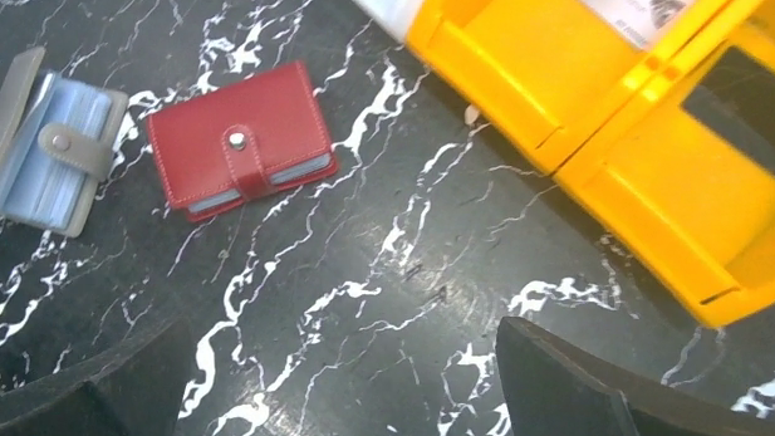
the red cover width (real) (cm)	7
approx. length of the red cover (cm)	10
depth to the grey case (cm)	34
